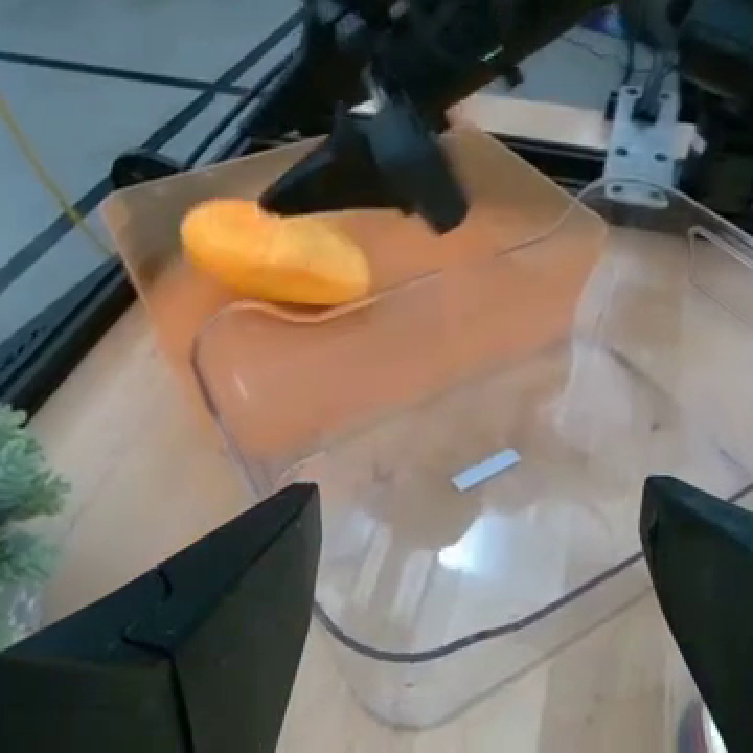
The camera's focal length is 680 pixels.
The yellow fruit at (287, 260): still ahead of the fingertips after they advance 55 centimetres in the direction they face? True or false? Answer: false
Gripper pointing at the yellow fruit at (287, 260) with under 3.6 centimetres of offset from its axis? True or false? Answer: false
